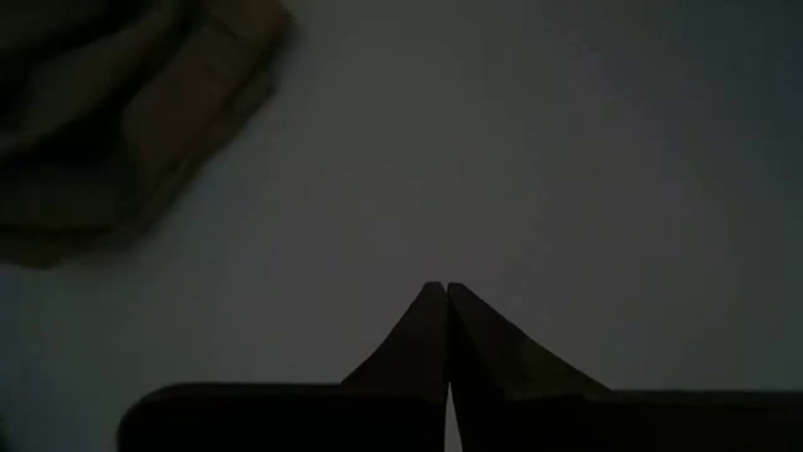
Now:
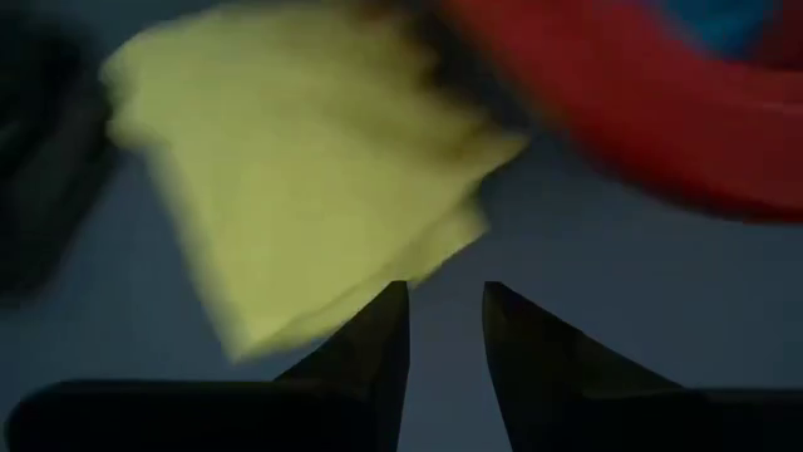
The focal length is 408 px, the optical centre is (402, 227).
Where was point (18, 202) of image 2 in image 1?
[149, 109]
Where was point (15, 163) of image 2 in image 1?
[154, 57]
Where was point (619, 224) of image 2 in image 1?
out of view
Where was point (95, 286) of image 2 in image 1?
[234, 232]
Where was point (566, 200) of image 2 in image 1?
out of view
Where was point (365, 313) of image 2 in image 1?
on the gripper
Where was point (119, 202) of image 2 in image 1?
[279, 131]
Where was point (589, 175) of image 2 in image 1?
out of view
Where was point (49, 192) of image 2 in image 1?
[186, 103]
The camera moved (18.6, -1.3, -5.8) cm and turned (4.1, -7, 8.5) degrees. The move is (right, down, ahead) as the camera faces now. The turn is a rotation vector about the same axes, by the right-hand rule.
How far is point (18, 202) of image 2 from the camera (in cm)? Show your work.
In image 1: (149, 109)
Lens distortion: small
With the camera's turn undone = (149, 109) rotated by (-4.1, 7, -8.5) degrees = (205, 178)
Disparity in x = 205 − 18 = 187 px
Pixels from centre = 205 − 402 = -197 px
Depth = (focal length × move right − pixels from centre × move ahead) / disparity = (408 × 18.6 − (-197) × (-5.8)) / 187 = (7588.8 − 1142.6) / 187 = 6446.2 / 187 = 34.5 cm
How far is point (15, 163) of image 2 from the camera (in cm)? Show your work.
In image 1: (154, 57)
Lens distortion: small
With the camera's turn undone = (154, 57) rotated by (-4.1, 7, -8.5) degrees = (204, 131)
Disparity in x = 204 − 15 = 189 px
Pixels from centre = 204 − 402 = -198 px
Depth = (focal length × move right − pixels from centre × move ahead) / disparity = (408 × 18.6 − (-198) × (-5.8)) / 189 = (7588.8 − 1148.4) / 189 = 6440.4 / 189 = 34.1 cm
